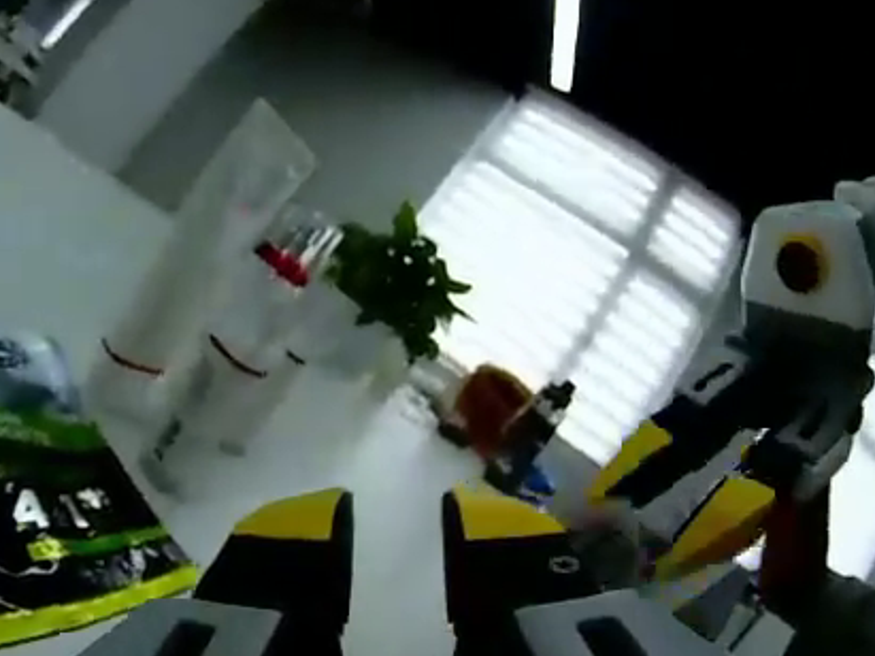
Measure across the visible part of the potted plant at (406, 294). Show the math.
Real span ~ 29.9 cm
Endpoints: (356, 224), (434, 334)
Span in pixels = sqrt((434 - 356)**2 + (334 - 224)**2) = 135 px
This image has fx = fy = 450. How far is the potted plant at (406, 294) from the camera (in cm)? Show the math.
Distance = focal length * real span / span in pixels = 450 * 29.9 / 135 = 99.7 cm
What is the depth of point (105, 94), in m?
2.08
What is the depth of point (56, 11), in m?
2.92
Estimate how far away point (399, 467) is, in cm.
51.9
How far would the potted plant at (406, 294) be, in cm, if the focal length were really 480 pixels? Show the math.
Distance = focal length * real span / span in pixels = 480 * 29.9 / 135 = 106.3 cm
